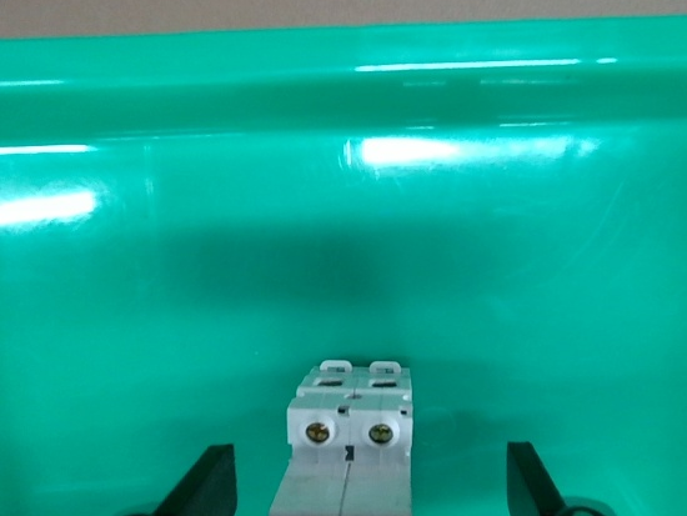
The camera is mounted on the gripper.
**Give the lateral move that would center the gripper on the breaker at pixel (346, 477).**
Left by 5 millimetres.

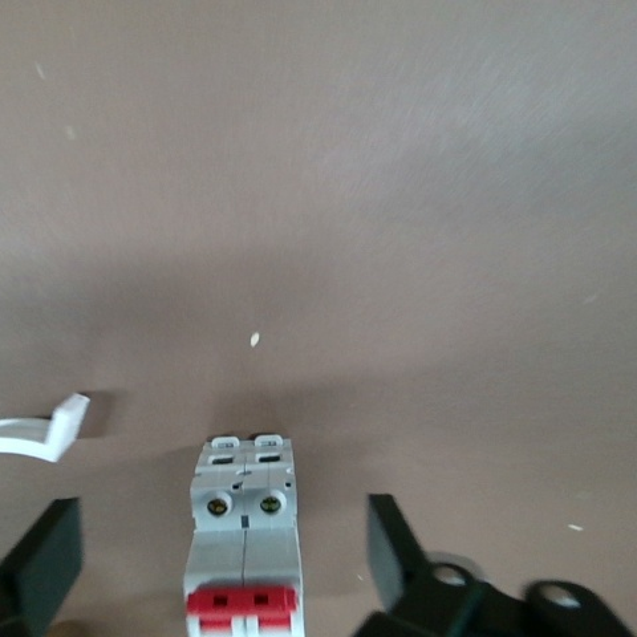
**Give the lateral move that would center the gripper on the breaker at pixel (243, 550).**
Right by 6 millimetres.

